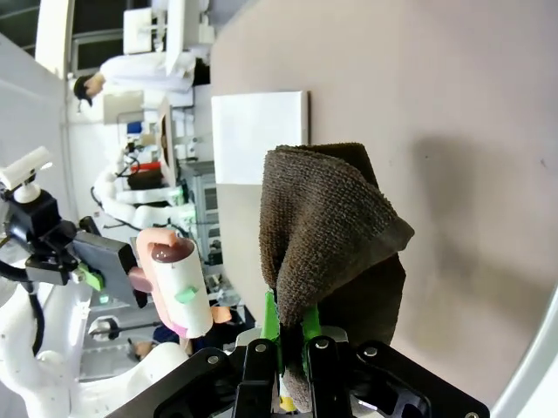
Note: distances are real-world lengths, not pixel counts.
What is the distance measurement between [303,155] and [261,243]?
0.158 ft

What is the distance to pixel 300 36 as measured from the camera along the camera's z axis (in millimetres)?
329

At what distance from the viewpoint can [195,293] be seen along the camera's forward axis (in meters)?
0.291

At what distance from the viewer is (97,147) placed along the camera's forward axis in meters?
4.927

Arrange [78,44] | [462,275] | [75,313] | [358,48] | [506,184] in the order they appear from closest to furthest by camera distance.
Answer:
1. [506,184]
2. [462,275]
3. [358,48]
4. [75,313]
5. [78,44]

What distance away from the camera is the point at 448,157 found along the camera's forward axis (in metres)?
0.186

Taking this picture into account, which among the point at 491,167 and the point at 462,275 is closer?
the point at 491,167

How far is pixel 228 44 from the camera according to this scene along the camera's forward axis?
578 millimetres

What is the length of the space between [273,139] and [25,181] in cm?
32.3

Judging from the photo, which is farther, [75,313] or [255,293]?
[75,313]

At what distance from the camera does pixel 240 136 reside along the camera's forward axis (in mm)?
363

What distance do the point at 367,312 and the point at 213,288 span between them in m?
2.237

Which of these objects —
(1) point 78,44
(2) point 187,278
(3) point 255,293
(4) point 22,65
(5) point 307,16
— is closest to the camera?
(2) point 187,278

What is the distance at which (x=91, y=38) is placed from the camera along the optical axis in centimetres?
442.3

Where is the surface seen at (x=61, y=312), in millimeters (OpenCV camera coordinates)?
(-2905, 1294, 3415)

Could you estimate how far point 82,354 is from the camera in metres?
3.489

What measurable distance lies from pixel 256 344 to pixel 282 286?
1.18 inches

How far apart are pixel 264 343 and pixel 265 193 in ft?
0.237

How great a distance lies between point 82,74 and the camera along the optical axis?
4.595 meters

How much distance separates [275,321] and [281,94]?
26.8cm

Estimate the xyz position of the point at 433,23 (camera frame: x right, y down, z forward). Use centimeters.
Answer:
(10.4, -12.9, 17.0)

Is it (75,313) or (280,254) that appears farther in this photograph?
(75,313)

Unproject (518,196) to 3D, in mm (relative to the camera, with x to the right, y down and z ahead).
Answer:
(133, -11, 142)
